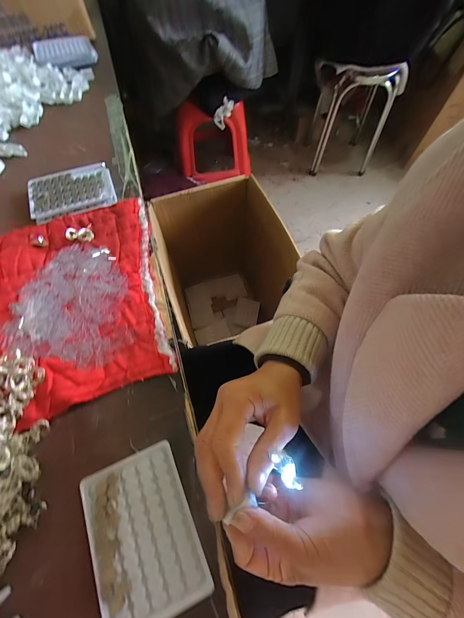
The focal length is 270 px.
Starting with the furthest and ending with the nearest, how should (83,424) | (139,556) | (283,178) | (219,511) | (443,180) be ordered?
(283,178)
(83,424)
(139,556)
(219,511)
(443,180)

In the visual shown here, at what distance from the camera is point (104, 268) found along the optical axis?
390mm

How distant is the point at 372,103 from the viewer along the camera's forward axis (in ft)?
4.518

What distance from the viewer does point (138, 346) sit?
34.3 cm

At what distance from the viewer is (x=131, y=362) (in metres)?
0.332

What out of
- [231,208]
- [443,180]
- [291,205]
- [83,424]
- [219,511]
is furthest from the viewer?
[291,205]

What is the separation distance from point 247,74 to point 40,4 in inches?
24.67

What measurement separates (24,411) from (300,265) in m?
0.375

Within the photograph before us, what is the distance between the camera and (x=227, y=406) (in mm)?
226

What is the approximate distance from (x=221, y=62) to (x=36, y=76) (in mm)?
663

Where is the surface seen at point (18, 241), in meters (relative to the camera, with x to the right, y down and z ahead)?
(-0.329, -0.104, 0.421)

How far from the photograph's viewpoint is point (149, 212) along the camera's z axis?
765mm

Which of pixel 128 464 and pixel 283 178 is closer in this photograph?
pixel 128 464

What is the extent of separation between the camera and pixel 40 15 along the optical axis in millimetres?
730

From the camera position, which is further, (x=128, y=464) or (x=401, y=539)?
(x=128, y=464)

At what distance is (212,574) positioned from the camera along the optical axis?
245 millimetres

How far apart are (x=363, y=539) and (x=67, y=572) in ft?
0.882

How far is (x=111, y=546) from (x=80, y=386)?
0.518 ft

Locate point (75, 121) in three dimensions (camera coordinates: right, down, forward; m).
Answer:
(-0.351, -0.423, 0.614)

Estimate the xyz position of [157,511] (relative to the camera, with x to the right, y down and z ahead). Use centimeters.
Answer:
(-7.2, 19.7, 26.5)

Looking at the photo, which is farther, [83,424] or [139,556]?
[83,424]

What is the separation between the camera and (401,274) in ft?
0.686

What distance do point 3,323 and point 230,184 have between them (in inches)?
26.09
